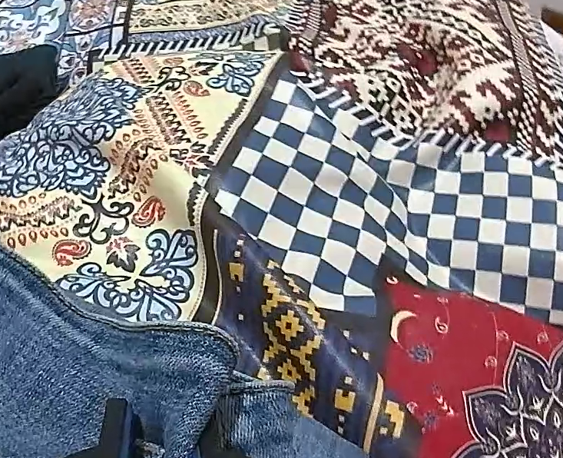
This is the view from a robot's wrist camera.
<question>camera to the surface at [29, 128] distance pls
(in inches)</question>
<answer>It's 9.9 in away.</answer>
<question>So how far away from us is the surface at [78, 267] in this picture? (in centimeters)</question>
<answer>The camera is 18.7 cm from the surface at [78, 267].</answer>
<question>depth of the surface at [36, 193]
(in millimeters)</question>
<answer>The depth is 203 mm.</answer>
